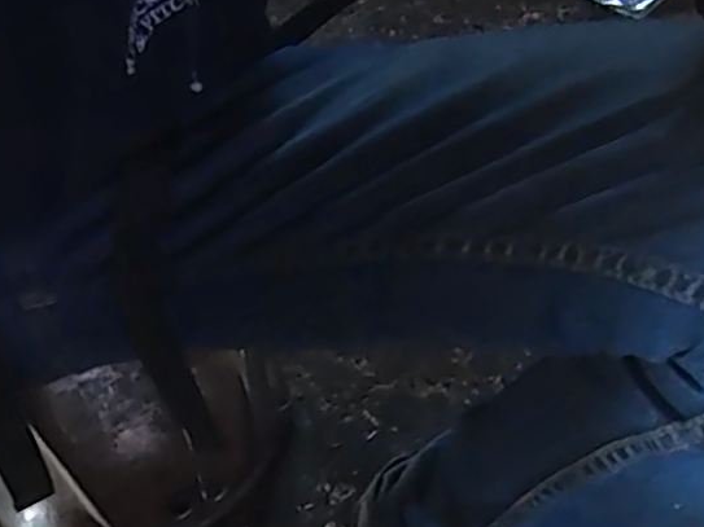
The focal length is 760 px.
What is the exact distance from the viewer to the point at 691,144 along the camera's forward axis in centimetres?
22.9

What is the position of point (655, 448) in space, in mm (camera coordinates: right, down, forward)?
(115, 70, 283)

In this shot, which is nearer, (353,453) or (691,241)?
(691,241)

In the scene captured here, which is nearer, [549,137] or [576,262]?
[576,262]

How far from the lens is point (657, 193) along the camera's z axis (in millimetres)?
236

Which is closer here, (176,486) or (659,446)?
(659,446)

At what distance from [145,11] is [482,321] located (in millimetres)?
178

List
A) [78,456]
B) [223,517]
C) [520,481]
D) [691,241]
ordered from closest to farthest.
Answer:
[691,241] → [520,481] → [78,456] → [223,517]

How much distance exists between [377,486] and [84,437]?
211mm

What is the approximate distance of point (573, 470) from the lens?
32.8 cm

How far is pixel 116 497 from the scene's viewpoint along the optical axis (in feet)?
1.83

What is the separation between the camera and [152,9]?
11.04 inches

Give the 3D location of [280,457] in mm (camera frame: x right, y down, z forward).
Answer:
(-61, 169, 664)

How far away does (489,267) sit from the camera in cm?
28.3

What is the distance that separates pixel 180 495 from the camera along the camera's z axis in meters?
0.58

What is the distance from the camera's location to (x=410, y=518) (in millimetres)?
465

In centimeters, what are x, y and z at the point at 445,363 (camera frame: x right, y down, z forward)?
(8.9, 9.4, 71.3)

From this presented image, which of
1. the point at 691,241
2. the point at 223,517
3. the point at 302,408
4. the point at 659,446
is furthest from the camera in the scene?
the point at 302,408

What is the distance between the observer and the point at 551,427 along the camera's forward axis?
1.168 feet

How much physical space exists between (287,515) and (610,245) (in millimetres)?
457

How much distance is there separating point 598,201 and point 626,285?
3.0 centimetres

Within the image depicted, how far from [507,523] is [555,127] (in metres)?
0.21

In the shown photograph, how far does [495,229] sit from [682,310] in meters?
0.07
